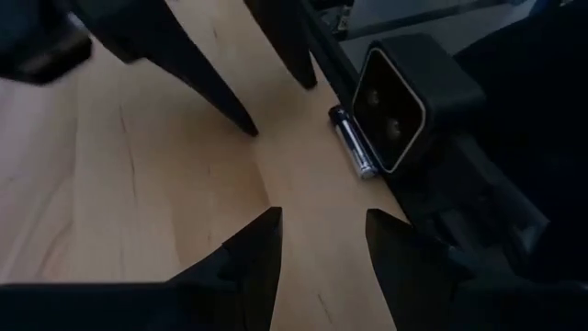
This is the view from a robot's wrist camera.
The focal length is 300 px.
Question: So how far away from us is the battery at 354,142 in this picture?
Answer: ~153 mm

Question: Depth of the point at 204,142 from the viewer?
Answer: ~162 mm

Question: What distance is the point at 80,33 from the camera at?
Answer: ~129 mm

